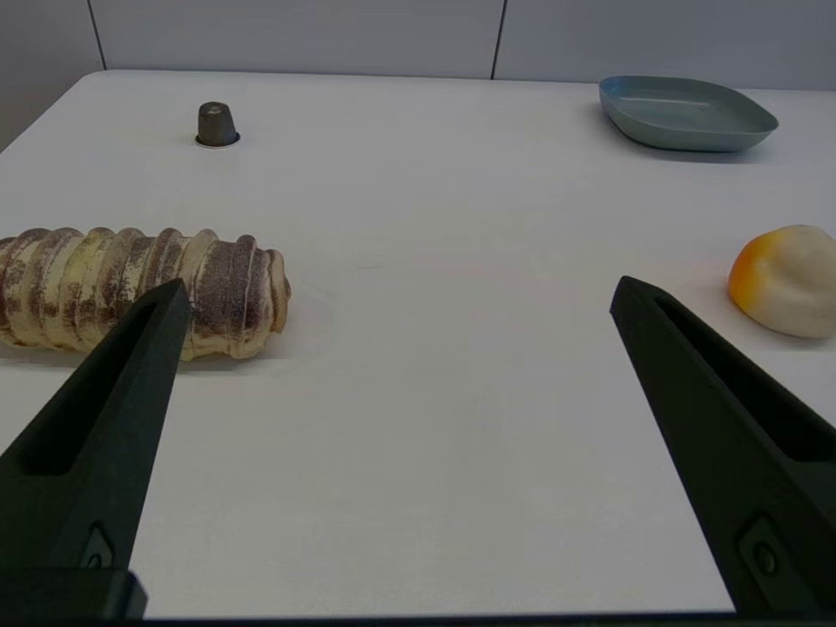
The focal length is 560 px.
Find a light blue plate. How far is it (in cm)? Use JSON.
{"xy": [681, 114], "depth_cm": 51.8}
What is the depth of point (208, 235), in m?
0.276
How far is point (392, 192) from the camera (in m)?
0.393
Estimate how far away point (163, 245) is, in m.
0.258
